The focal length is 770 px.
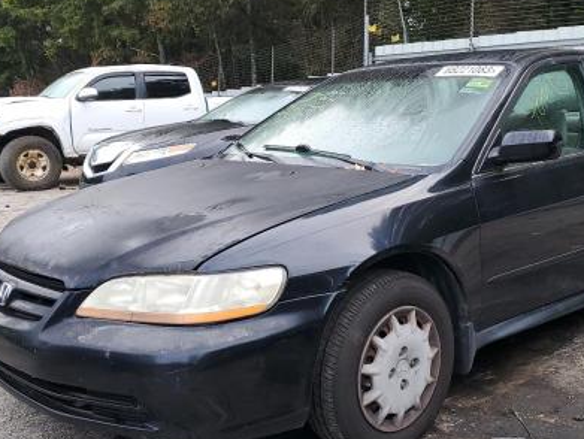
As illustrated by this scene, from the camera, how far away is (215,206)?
305 centimetres

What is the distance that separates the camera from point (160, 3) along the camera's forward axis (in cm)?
2281

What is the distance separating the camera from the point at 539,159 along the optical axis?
327 centimetres

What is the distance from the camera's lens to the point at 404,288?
9.44 ft

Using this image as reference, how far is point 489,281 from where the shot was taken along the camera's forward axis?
326 centimetres

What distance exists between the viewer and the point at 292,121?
417 centimetres

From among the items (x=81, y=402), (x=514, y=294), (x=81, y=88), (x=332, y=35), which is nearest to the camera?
(x=81, y=402)

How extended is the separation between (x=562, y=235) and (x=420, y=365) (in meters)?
1.12

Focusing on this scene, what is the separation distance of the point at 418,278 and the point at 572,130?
1422mm

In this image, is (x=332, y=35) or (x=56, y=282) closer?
(x=56, y=282)

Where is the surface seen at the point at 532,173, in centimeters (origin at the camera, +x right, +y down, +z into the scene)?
(110, -21, 347)

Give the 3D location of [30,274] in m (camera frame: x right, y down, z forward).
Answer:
(-0.95, 0.20, 2.93)

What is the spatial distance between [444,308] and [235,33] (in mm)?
22670

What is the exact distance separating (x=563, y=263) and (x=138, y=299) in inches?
82.0

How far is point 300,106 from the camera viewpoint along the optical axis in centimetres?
430

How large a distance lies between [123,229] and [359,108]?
1.46 m

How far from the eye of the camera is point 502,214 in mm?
3300

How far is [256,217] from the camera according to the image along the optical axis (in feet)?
9.34

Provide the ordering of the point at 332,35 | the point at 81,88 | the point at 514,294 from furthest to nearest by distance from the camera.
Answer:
the point at 332,35 > the point at 81,88 > the point at 514,294

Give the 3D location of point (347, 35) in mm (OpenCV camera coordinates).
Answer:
(1244, -4114, 17326)

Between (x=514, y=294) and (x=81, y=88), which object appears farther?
(x=81, y=88)

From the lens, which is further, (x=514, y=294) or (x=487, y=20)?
(x=487, y=20)

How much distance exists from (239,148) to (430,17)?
12.0 metres
